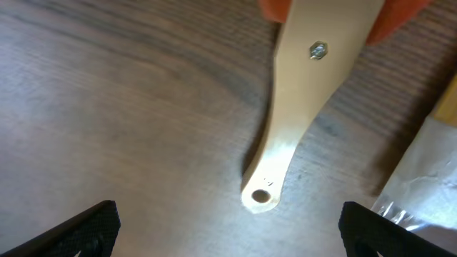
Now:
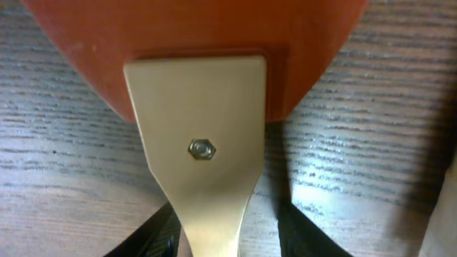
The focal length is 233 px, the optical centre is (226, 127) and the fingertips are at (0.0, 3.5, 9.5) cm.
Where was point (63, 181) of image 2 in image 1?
[160, 59]
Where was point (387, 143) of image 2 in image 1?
[398, 88]
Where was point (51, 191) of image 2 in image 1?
[144, 65]
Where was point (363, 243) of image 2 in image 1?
[354, 168]
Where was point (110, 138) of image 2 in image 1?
[217, 32]
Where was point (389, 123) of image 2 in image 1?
[404, 73]
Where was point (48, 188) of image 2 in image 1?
[144, 62]
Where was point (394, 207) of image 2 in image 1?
[383, 141]
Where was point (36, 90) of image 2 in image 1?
out of view
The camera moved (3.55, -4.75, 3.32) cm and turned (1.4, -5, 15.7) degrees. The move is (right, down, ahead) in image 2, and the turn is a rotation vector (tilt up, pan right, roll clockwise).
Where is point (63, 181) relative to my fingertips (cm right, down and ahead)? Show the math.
Same point in image 1: (160, 59)
Lens distortion: small
Corrected for the turn = (160, 59) rotated by (-1.4, 5, -15.7) degrees = (167, 84)
Disparity in x = 167 − 63 = 104 px
Pixels from centre = 167 − 226 = -59 px
Depth = (focal length × move right − pixels from centre × move ahead) ÷ disparity = (233 × 3.55 − (-59) × 3.32) ÷ 104 = (827.15 − (-195.88)) ÷ 104 = 1023.03 ÷ 104 = 9.8 cm
Right of the camera = (x − centre x) × depth ÷ focal length = (63 − 226) × 9.8 ÷ 233 = -6.9 cm
Down from the camera = (y − centre y) × depth ÷ focal length = (181 − 127) × 9.8 ÷ 233 = 2.3 cm
From the fingertips = (right, down, depth) − fingertips = (-6.9, 2.3, 9.8) − (0.0, 3.5, 9.5) = (-6.9, -1.2, 0.3) cm
If I closed now, would that point be between the fingertips? no
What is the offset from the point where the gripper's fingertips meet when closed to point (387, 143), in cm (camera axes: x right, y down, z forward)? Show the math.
Same point in image 1: (398, 88)
Lens distortion: small
Corrected for the turn = (398, 88) rotated by (-1.4, 5, -15.7) degrees = (412, 41)
Disparity in y = 41 − 143 = -102 px
Pixels from centre = 41 − 127 = -86 px
Depth = (focal length × move down − pixels from centre × move ahead) ÷ disparity = (233 × (-4.75) − (-86) × 3.32) ÷ (-102) = (-1106.75 − (-285.52)) ÷ (-102) = -821.23 ÷ (-102) = 8.1 cm
Right of the camera = (x − centre x) × depth ÷ focal length = (387 − 226) × 8.1 ÷ 233 = 5.6 cm
Down from the camera = (y − centre y) × depth ÷ focal length = (143 − 127) × 8.1 ÷ 233 = 0.6 cm
From the fingertips = (right, down, depth) − fingertips = (5.6, 0.6, 8.1) − (0.0, 3.5, 9.5) = (5.6, -2.9, -1.4) cm
If I closed now, would that point be between the fingertips? no
